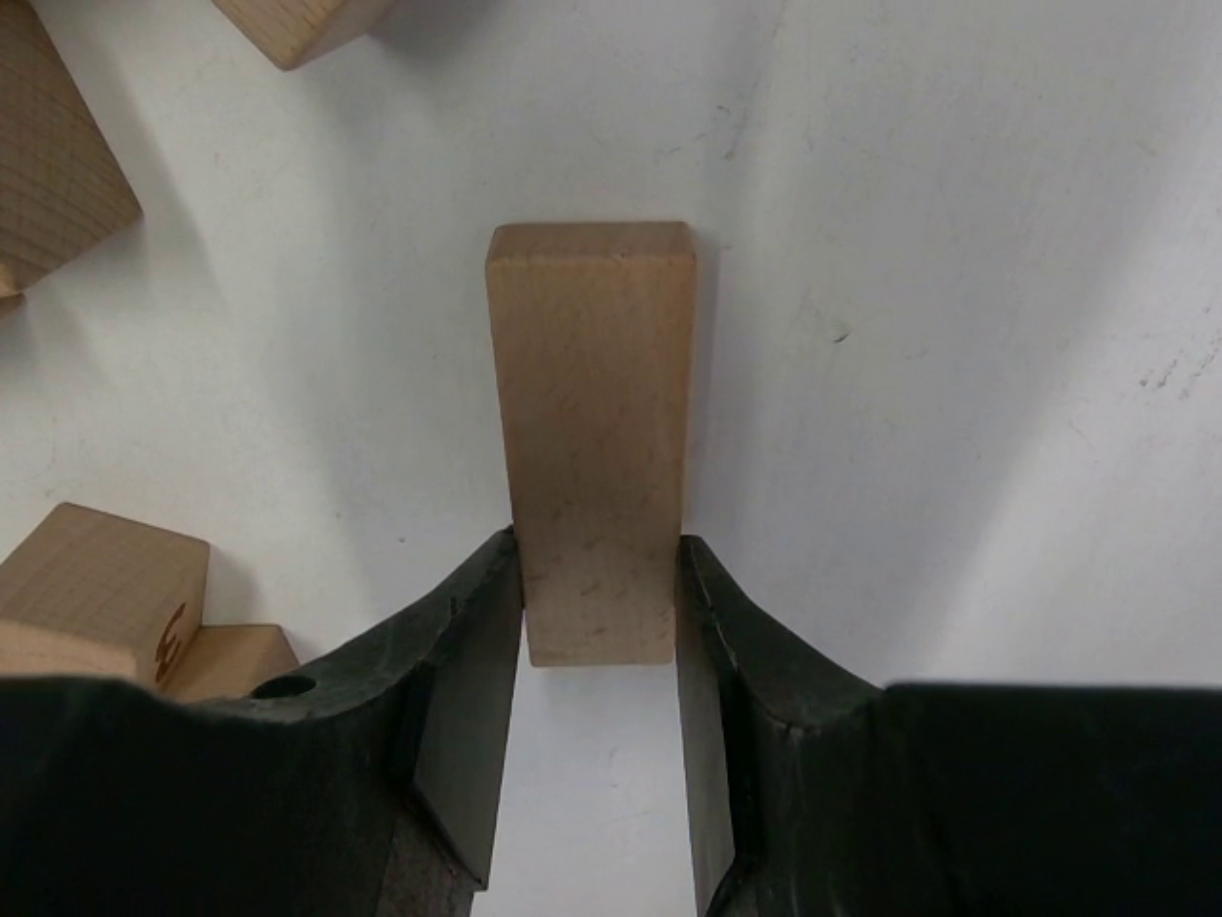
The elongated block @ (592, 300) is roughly 29 millimetres across.
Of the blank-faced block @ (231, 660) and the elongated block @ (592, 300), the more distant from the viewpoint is the blank-faced block.
